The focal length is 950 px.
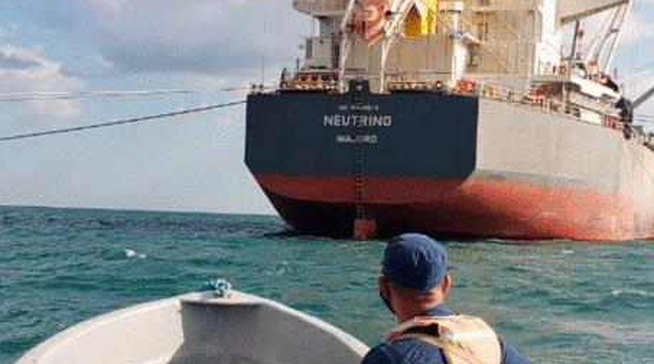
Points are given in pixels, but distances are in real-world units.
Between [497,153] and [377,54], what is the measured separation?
16.6 feet

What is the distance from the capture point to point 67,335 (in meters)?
4.74

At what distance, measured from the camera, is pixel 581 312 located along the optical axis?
13.8m

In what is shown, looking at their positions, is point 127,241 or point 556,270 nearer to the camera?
point 556,270

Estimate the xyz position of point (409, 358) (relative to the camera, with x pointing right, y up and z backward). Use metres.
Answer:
(0.22, -0.48, -2.57)

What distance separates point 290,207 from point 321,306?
38.6ft

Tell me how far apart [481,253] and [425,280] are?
18981 millimetres

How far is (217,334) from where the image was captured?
551 centimetres

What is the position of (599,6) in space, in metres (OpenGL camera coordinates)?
(9.37, 6.03, -33.28)

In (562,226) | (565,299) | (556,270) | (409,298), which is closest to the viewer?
(409,298)

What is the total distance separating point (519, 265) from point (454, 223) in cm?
453

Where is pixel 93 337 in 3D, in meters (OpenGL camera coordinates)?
(-1.23, -0.81, -4.91)

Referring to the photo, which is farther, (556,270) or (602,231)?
(602,231)

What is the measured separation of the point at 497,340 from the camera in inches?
112

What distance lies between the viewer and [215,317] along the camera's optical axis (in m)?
5.52

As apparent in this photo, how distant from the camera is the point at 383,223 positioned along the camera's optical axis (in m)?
23.6

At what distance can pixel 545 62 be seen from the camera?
3021 cm

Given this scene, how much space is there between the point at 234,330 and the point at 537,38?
83.5 feet

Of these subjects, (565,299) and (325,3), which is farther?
(325,3)

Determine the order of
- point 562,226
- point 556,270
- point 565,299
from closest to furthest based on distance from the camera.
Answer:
point 565,299 < point 556,270 < point 562,226

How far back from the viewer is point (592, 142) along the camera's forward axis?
2880cm

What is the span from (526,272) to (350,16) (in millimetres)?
10804

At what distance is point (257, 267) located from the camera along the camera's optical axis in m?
18.2
